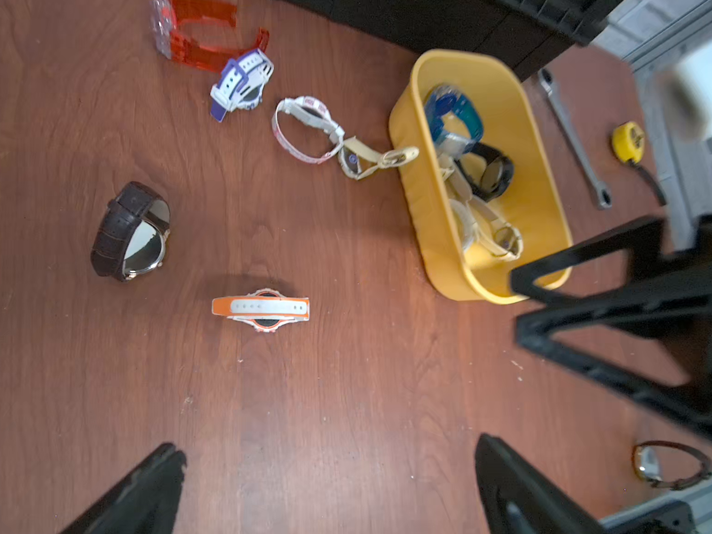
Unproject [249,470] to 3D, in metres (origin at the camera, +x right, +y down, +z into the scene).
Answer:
(-0.084, 0.149, 0.233)

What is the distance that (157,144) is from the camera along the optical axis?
249 mm

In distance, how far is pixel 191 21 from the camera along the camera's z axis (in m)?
0.280

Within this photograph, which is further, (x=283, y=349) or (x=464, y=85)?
(x=464, y=85)

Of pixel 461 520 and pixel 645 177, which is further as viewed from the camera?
pixel 645 177

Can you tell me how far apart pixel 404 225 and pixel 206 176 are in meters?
0.202

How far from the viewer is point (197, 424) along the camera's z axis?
0.224 metres

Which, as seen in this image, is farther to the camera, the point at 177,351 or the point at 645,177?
the point at 645,177

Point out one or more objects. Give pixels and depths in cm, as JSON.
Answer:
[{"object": "storage box", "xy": [424, 229], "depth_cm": 32.4}, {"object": "brown-strapped watch", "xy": [668, 462], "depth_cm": 45.8}, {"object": "purple-and-white watch", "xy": [240, 83], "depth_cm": 25.7}, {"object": "orange-and-white rubber-strapped watch", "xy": [262, 308], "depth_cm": 22.6}, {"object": "silver case", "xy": [129, 232], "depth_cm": 18.0}, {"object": "black watch", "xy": [488, 172], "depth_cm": 38.8}]

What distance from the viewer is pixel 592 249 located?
176mm

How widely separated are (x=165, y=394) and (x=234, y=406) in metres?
0.051

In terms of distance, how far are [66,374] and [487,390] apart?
0.377 m

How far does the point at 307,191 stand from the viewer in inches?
11.78

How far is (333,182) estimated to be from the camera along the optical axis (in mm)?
313

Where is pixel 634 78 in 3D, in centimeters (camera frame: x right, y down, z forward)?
(55.7, -35.5, 66.8)

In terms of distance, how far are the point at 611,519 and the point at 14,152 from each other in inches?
27.29

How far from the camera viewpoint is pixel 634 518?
1.334 feet

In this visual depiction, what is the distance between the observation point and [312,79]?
1.068 feet
